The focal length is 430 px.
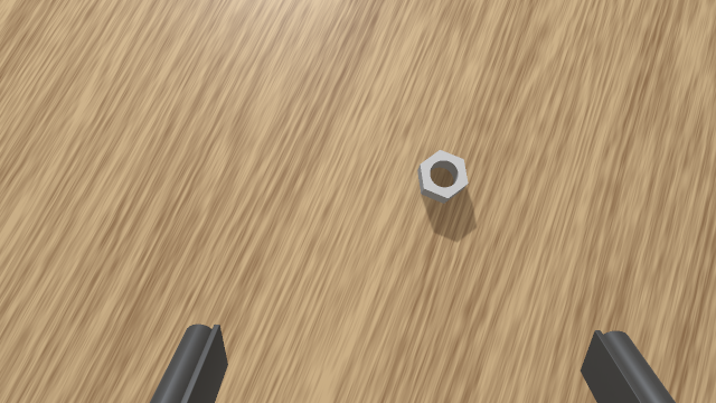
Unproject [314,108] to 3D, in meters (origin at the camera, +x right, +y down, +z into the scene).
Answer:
(-0.017, -0.037, 0.170)

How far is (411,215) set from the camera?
16.0 centimetres

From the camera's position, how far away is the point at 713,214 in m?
0.158

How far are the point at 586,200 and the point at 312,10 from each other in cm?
13.4

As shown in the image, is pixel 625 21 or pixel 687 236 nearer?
pixel 687 236

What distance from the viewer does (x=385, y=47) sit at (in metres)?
0.176

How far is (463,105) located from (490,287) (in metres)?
0.071

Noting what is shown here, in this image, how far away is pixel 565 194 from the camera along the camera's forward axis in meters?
0.161

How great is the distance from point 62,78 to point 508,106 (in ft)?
0.595

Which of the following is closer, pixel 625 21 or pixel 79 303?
pixel 79 303

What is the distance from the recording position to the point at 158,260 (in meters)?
0.157

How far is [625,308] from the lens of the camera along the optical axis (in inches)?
5.93

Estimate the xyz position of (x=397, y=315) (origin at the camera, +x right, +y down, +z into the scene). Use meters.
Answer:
(0.014, 0.040, 0.151)

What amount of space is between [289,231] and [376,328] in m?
0.047

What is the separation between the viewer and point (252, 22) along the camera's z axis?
0.180 m

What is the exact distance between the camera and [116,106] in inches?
6.76

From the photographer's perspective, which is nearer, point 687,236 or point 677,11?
point 687,236

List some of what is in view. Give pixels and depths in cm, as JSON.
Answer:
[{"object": "nut", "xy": [448, 165], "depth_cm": 15.9}]
